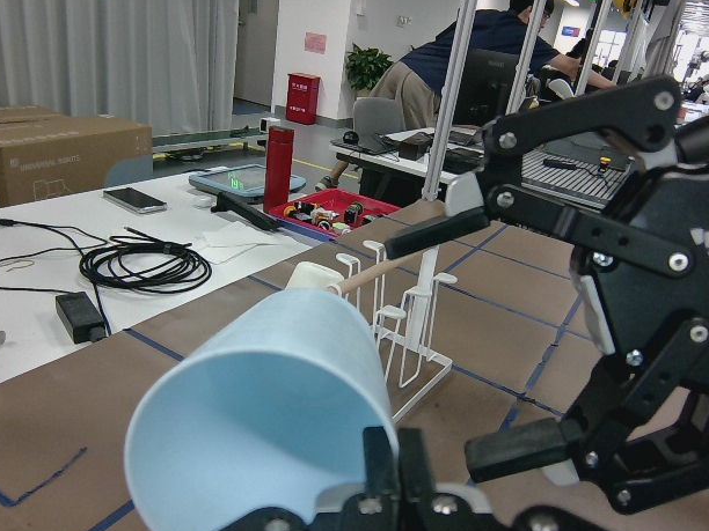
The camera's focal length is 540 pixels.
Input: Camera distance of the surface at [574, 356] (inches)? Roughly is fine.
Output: 32 inches
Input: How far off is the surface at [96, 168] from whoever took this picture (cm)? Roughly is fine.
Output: 292 centimetres
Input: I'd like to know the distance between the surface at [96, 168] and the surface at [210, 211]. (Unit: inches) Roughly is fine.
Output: 75 inches
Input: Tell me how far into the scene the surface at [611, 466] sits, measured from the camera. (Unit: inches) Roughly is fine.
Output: 8 inches
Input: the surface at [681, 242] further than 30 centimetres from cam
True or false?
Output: false
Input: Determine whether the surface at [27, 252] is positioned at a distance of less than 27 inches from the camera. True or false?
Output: false
